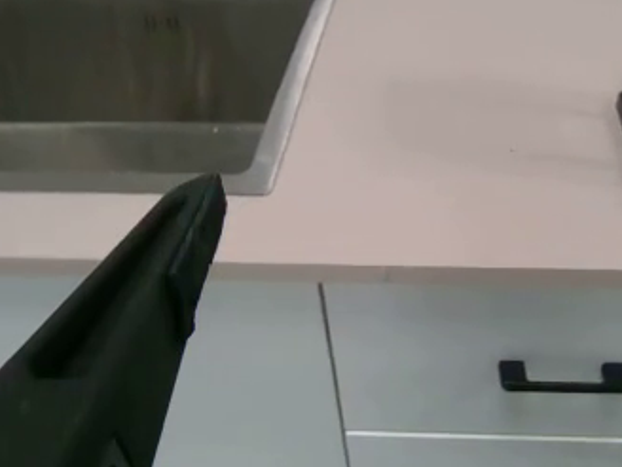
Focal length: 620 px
Q1. What is the depth value of pixel x=365, y=236? No need to be exact. Tell me briefly.
A1. Close to 38 centimetres.

Q2. Depth to pixel x=605, y=253, please. No need to be exact. Tell me briefly.
A2. Approximately 35 centimetres.

Q3. So how far away from us is pixel x=65, y=226 in this picture? No need to be exact. Tell me briefly.
A3. Maybe 42 centimetres.

Q4. How far is pixel x=31, y=93 from where the picture was taken? No need to be exact. Answer in a sentence.
A4. The camera is 81 centimetres from pixel x=31, y=93.

Q5. Which is at a greater distance from the camera, pixel x=188, y=65 or pixel x=302, y=317? Tell me briefly.
A5. Pixel x=188, y=65.

Q6. From the camera, how far is pixel x=319, y=319? No need to be exact. Answer in a sentence.
A6. That's 42 centimetres.

Q7. From pixel x=365, y=236, how far is pixel x=302, y=317? No need to be exact. Tell me briefly.
A7. 8 centimetres or so.

